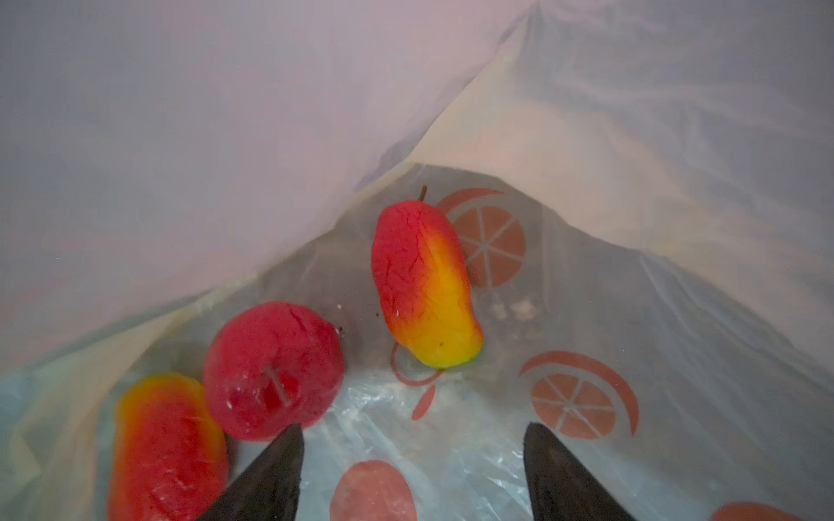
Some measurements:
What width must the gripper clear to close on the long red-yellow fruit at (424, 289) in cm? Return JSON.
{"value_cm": 4.5}
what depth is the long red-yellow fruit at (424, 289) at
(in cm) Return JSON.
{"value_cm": 13.7}
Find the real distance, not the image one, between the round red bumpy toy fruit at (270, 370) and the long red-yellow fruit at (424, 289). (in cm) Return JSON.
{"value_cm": 7.9}
